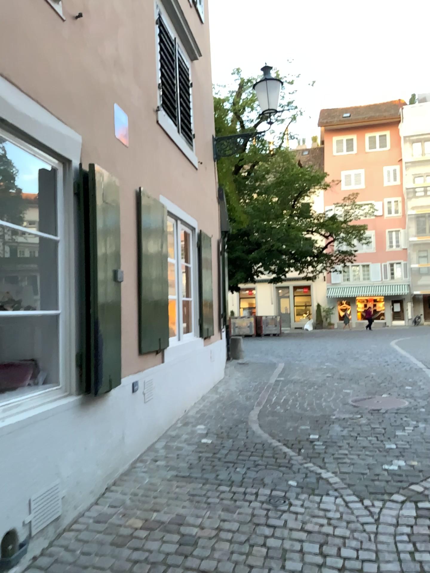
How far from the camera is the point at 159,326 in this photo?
454 cm

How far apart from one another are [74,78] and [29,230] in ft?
3.42

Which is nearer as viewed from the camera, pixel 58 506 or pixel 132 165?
pixel 58 506

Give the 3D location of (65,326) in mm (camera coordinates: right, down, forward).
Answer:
(-958, 299, 3068)

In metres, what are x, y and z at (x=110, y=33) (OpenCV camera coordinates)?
(-0.83, -1.96, 3.79)

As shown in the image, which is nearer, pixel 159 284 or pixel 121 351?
pixel 121 351

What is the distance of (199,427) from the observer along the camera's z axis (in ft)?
15.3

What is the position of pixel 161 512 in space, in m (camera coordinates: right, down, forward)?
(-0.32, 1.43, 2.93)

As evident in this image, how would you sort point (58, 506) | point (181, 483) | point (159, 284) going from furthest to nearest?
1. point (159, 284)
2. point (181, 483)
3. point (58, 506)

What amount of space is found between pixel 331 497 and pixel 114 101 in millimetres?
3337

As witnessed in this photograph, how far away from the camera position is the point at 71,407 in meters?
2.88

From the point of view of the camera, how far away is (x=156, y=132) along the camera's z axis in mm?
4988

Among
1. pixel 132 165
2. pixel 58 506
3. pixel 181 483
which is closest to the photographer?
pixel 58 506

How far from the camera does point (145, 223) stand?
14.2 feet

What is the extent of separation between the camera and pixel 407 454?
3.87 meters

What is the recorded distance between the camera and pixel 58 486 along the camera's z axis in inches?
106

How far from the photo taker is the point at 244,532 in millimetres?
2688

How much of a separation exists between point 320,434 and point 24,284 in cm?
297

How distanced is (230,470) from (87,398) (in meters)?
1.27

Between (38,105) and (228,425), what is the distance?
11.1ft

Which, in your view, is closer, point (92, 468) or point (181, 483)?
point (92, 468)

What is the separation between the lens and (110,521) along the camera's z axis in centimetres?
282

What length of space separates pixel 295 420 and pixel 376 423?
31.3 inches
